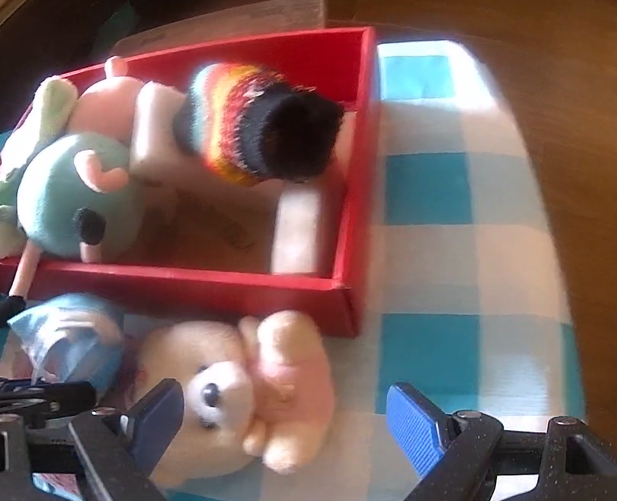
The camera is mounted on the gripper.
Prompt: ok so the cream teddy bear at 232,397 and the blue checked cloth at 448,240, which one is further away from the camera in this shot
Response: The blue checked cloth is further.

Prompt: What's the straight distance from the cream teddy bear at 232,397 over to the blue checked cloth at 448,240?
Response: Straight line: 15 centimetres.

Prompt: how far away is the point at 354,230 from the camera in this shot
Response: The point at 354,230 sits about 19 centimetres away.

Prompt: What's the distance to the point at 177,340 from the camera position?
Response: That's 20 centimetres.

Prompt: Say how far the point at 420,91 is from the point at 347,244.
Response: Estimated: 18 centimetres.

